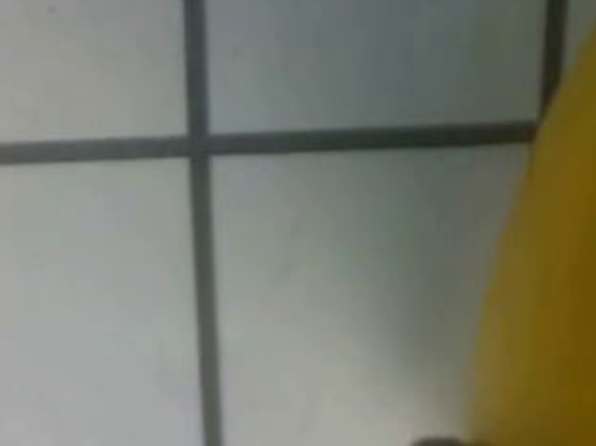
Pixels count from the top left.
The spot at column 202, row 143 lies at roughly 5.8 inches from the camera.
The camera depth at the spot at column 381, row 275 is 6.0 inches.
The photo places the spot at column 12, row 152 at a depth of 5.7 inches.
